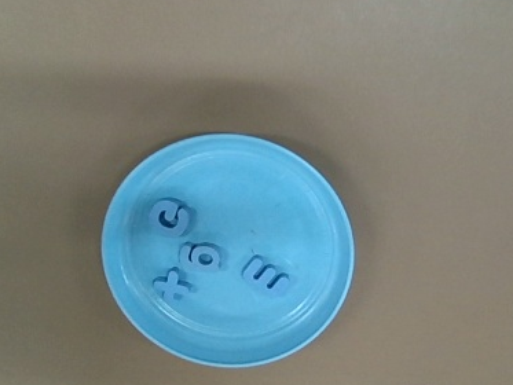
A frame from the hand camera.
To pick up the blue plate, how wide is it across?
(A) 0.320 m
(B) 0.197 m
(B) 0.197 m
